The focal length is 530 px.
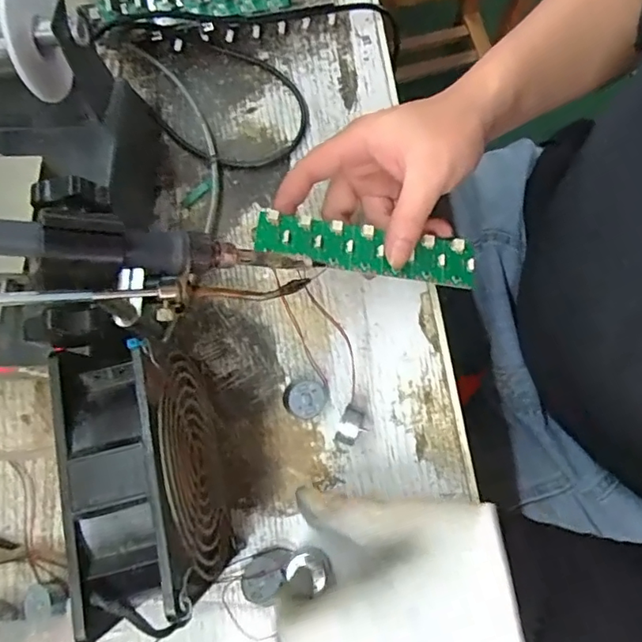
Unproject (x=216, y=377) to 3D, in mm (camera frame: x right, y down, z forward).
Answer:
(-68, 36, 364)

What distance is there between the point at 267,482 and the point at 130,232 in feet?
0.60

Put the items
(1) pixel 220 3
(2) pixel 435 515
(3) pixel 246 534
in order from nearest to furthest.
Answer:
(2) pixel 435 515, (3) pixel 246 534, (1) pixel 220 3

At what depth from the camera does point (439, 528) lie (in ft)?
0.89

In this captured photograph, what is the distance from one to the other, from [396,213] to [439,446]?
150mm

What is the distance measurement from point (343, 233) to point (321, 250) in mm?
19

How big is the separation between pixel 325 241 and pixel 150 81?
0.20m

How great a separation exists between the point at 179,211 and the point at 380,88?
0.18 metres

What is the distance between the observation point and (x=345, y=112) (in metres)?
0.40

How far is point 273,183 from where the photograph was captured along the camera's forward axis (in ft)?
1.27

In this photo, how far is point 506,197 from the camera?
0.49 meters

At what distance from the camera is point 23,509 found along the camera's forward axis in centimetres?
35.4

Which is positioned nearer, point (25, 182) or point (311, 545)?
point (25, 182)

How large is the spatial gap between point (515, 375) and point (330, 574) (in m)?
0.22

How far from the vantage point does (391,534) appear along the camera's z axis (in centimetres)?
27.4

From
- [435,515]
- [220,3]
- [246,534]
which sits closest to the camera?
[435,515]

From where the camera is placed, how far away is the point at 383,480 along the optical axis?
0.34m

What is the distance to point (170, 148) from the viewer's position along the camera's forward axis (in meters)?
0.40

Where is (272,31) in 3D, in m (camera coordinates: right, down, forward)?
(-0.037, -0.225, 0.404)

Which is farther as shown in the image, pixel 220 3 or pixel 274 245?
pixel 220 3

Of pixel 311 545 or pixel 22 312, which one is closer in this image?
pixel 22 312

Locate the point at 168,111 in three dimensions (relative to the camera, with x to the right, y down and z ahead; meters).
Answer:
(-0.114, -0.159, 0.402)

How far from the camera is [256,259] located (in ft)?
0.89
